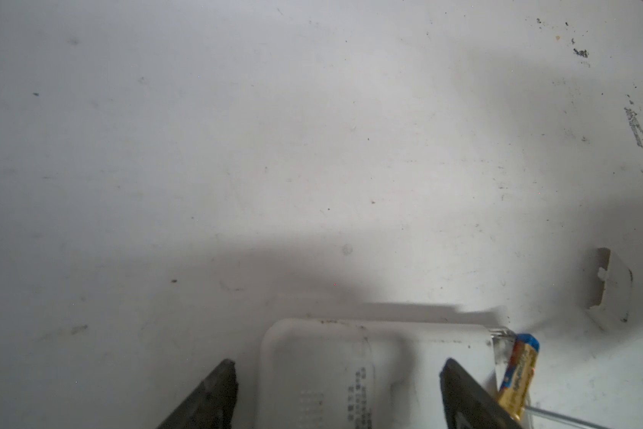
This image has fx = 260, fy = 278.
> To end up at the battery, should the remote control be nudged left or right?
Right
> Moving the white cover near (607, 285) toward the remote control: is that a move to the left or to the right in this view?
Left
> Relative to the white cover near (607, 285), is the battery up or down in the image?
Down
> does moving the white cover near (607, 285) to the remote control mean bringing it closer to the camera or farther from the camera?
Closer
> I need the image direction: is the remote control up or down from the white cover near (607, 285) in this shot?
Down
